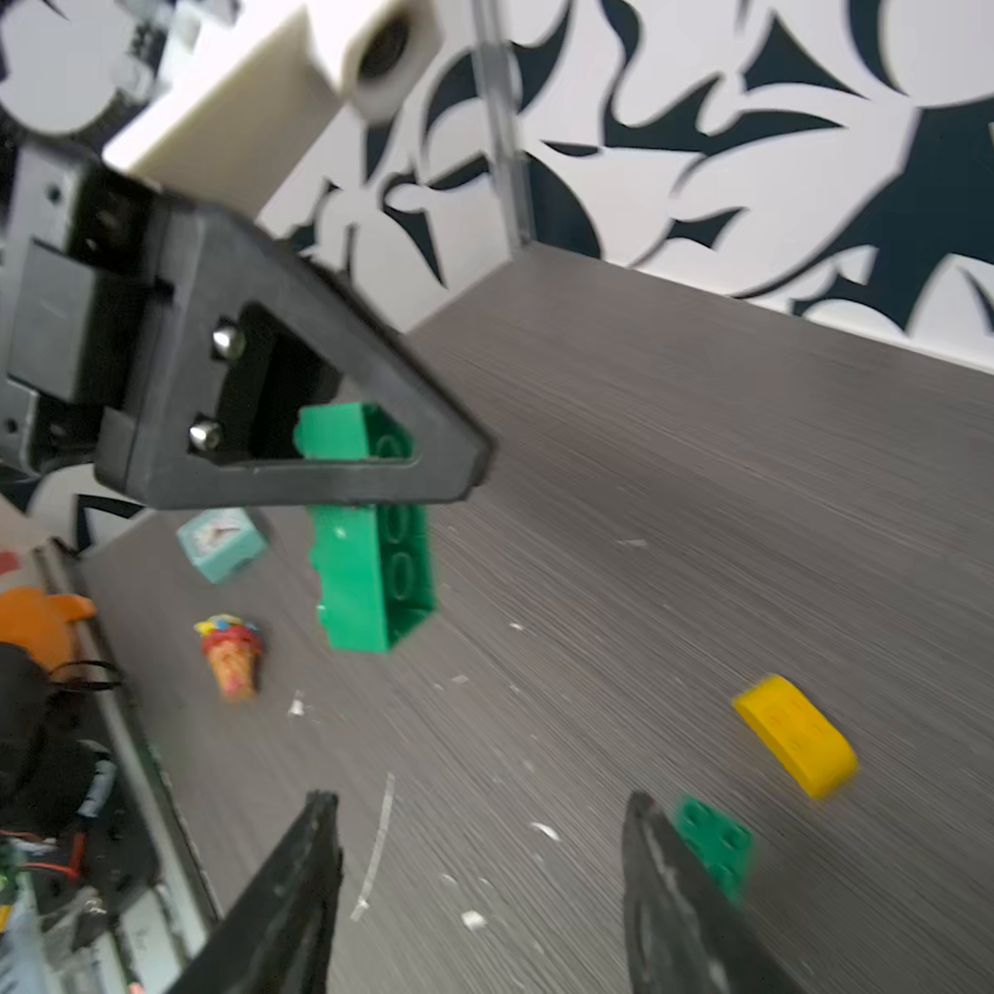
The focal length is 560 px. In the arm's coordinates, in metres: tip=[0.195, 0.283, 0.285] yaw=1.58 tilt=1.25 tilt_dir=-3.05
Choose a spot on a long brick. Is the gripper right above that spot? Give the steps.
Long brick: pixel (377, 569)
Where the gripper would land: below the image
Gap right in the image ≈ -0.030 m
Gap up in the image ≈ 0.055 m
Image right, in the arm's axes = (cos(yaw), sin(yaw)) = (cos(1.58), sin(1.58)) = (-0.009, 1.000)
Image up, in the arm's axes = (-sin(yaw), cos(yaw)) = (-1.000, -0.009)
Move = gap right * image right + gap up * image up = -0.030 * (-0.009, 1.000) + 0.055 * (-1.000, -0.009) = (-0.055, -0.030) m
Target = tip + move = (0.195, 0.283) + (-0.055, -0.030) = (0.140, 0.253) m
Length of the move = sqrt((-0.055)^2 + (-0.030)^2) = 0.063 m
Lined up (within 0.02 m)? 0.063 >= 0.02, so no
